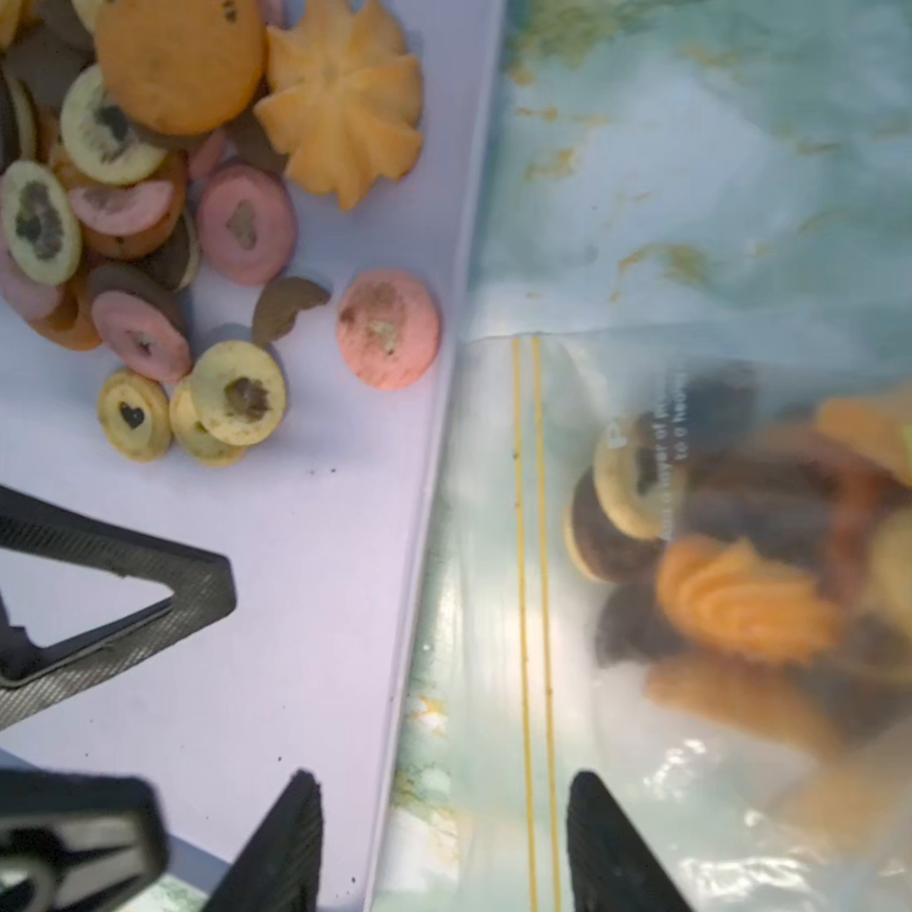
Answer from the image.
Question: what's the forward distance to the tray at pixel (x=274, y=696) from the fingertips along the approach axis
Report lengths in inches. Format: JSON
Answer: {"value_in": 3.8}

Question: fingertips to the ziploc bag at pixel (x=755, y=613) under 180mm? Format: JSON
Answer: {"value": true}

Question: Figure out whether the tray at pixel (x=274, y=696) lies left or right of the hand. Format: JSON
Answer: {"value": "left"}

